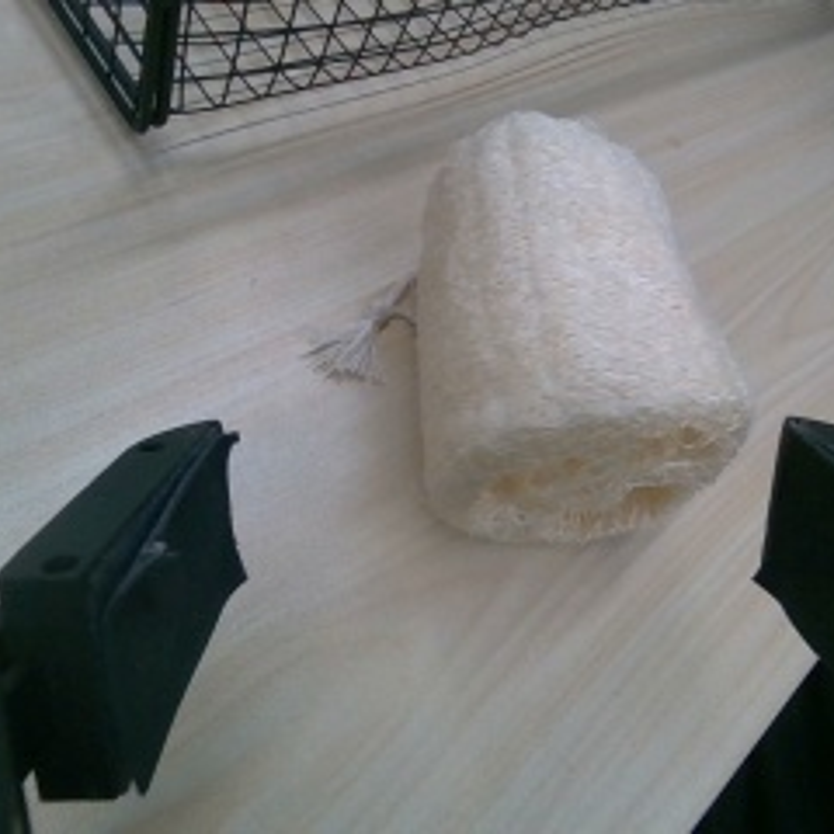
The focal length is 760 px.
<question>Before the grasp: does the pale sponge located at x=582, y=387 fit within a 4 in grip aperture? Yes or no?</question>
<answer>yes</answer>
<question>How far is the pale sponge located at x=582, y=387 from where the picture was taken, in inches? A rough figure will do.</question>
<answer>approximately 5 in</answer>
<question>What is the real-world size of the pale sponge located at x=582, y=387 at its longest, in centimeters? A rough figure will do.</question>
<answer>approximately 9 cm</answer>
